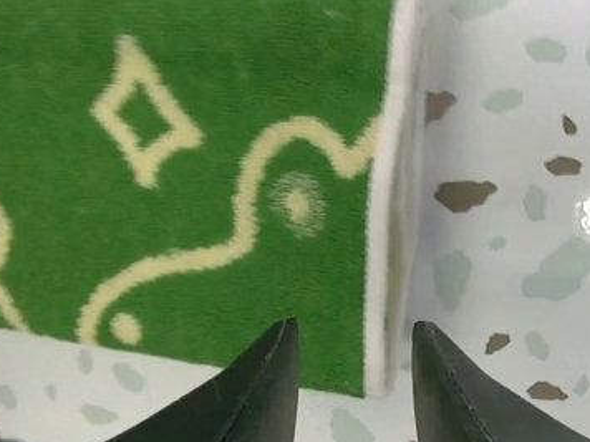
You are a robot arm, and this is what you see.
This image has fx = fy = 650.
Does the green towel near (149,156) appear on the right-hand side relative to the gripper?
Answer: Nope
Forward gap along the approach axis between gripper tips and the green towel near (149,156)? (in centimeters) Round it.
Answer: 8
